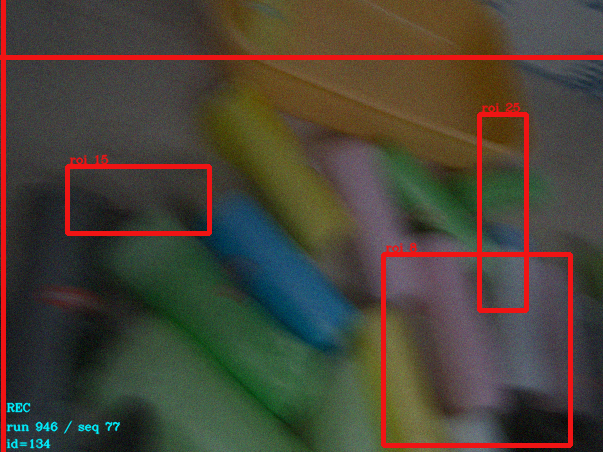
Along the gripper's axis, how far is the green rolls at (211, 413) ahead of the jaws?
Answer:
6.1cm
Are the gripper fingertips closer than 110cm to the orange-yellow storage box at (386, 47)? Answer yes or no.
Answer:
yes
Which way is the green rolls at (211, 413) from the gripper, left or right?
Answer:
left
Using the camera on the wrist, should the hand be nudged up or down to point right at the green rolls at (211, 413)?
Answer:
down
